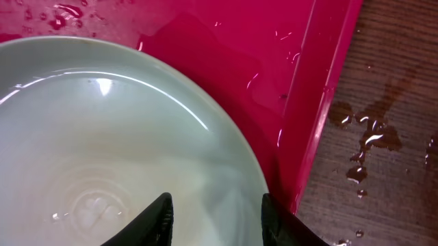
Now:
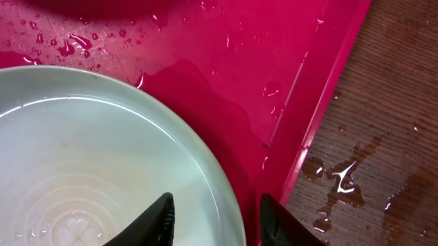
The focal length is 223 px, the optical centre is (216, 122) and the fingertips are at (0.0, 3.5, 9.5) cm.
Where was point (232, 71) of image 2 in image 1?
[237, 19]
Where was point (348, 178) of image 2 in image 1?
[381, 119]
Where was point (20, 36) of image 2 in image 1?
[8, 15]
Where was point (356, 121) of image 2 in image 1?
[385, 54]
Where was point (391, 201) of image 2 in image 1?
[433, 140]
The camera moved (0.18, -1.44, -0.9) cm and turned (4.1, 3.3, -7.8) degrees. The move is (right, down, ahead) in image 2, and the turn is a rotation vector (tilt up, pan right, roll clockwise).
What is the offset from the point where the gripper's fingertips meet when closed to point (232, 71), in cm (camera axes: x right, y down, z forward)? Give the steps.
In image 1: (237, 19)
Lens distortion: small
Without the rotation = (237, 19) rotated by (-4.1, -3.3, 7.8) degrees = (236, 41)
Shift in y = 41 − 71 = -30 px
Pixels from centre = 41 − 122 = -81 px
Depth = (focal length × move down − pixels from centre × move ahead) / shift = (223 × (-1.44) − (-81) × (-0.9)) / (-30) = (-321.12 − 72.9) / (-30) = -394.02 / (-30) = 13.1 cm
Right of the camera = (x − centre x) × depth / focal length = (232 − 216) × 13.1 / 223 = 0.9 cm
Down from the camera = (y − centre y) × depth / focal length = (71 − 122) × 13.1 / 223 = -3.0 cm
Offset = (right, down, depth) − fingertips = (0.9, -3.0, 13.1) − (0.0, 3.5, 9.5) = (0.9, -6.5, 3.6) cm
Is that point where the fingertips would close? no
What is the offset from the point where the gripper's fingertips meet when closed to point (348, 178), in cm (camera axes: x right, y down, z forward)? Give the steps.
In image 1: (381, 119)
Lens distortion: small
Without the rotation = (381, 119) rotated by (-4.1, -3.3, 7.8) degrees = (361, 156)
Shift in y = 156 − 178 = -22 px
Pixels from centre = 156 − 122 = 34 px
Depth = (focal length × move down − pixels from centre × move ahead) / shift = (223 × (-1.44) − 34 × (-0.9)) / (-22) = (-321.12 − (-30.6)) / (-22) = -290.52 / (-22) = 13.2 cm
Right of the camera = (x − centre x) × depth / focal length = (348 − 216) × 13.2 / 223 = 7.8 cm
Down from the camera = (y − centre y) × depth / focal length = (178 − 122) × 13.2 / 223 = 3.3 cm
Offset = (right, down, depth) − fingertips = (7.8, 3.3, 13.2) − (0.0, 3.5, 9.5) = (7.8, -0.2, 3.7) cm
Is that point where the fingertips would close? no
